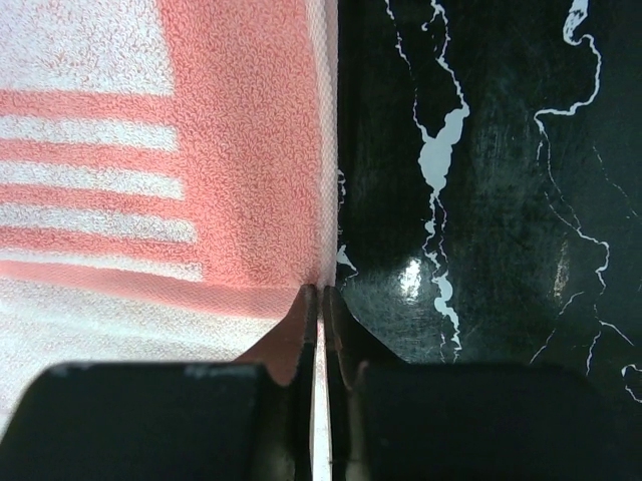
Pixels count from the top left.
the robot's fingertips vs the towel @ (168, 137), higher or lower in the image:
lower
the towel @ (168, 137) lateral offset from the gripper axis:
left: 5.4 centimeters
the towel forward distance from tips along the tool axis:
3.7 centimeters
